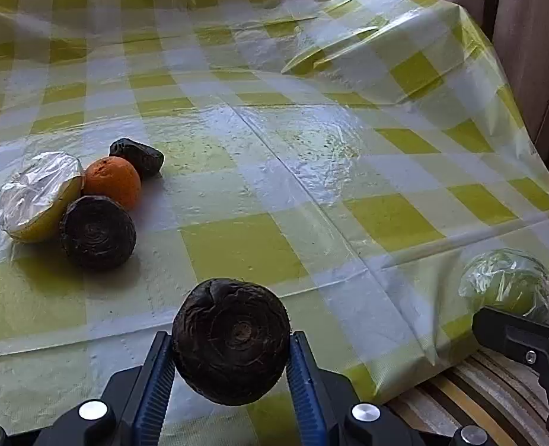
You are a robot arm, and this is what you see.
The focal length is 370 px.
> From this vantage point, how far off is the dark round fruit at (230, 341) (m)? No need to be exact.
0.11 metres.
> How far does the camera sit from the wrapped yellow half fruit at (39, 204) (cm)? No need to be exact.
16 centimetres.
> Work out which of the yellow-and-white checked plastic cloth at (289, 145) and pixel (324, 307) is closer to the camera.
Pixel (324, 307).
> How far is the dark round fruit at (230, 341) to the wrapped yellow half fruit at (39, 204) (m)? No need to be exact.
0.13 metres.
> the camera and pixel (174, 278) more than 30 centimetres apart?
Nope.
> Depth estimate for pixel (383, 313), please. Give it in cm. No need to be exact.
17 centimetres.
